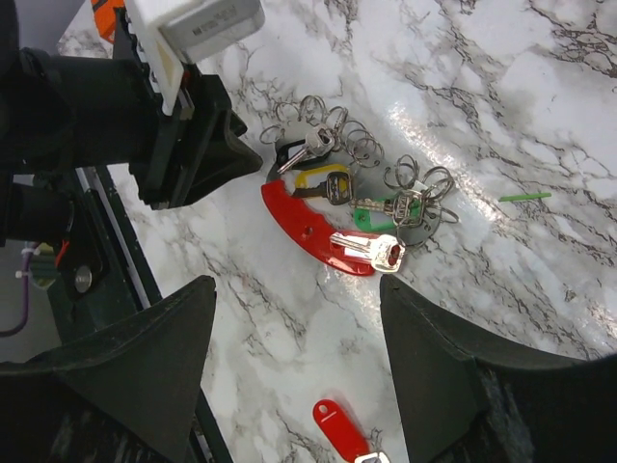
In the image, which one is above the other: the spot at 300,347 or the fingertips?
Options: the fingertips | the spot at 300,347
the fingertips
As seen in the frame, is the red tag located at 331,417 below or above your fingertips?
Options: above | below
below
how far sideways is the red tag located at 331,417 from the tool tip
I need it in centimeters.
2.0 cm right
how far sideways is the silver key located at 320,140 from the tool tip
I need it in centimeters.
1.5 cm right
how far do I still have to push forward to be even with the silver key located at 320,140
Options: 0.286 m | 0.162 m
0.162 m
